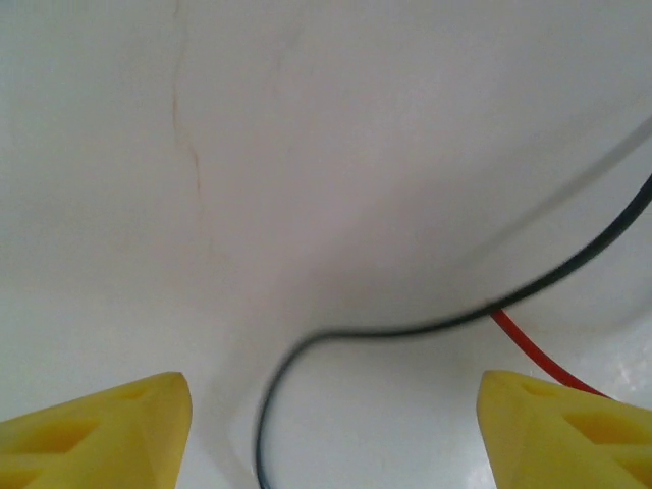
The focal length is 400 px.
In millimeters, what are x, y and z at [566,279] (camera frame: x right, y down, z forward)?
(68, 10, 112)

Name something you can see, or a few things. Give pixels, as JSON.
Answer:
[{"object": "black cable", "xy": [409, 331]}]

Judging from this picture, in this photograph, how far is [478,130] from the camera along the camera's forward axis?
0.115 m

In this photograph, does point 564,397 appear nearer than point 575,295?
Yes

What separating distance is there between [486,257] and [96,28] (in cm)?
16.1

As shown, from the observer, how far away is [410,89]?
0.120 metres

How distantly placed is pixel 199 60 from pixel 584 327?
0.148m

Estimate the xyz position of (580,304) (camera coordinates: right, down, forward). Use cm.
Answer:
(7.1, 1.7, 11.1)

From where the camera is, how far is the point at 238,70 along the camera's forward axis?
13.4 centimetres

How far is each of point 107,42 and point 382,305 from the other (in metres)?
0.139

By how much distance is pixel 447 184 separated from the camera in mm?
119

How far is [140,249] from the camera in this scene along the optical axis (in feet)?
0.496

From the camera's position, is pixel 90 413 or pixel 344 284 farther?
pixel 344 284

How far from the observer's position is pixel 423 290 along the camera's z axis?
123mm

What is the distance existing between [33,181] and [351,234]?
136 mm

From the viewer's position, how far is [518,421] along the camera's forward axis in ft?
0.246

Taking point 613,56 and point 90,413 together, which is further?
point 613,56

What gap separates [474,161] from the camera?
0.116 m
